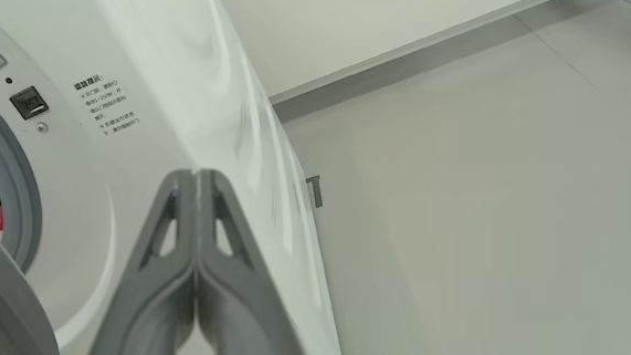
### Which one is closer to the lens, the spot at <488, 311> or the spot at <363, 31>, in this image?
The spot at <488, 311>.

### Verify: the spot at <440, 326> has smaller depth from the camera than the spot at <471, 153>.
Yes.

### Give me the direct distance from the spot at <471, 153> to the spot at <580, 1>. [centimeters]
46.5 cm.

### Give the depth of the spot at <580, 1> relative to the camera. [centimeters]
117.9 cm.

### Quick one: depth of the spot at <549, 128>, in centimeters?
91.7 cm.

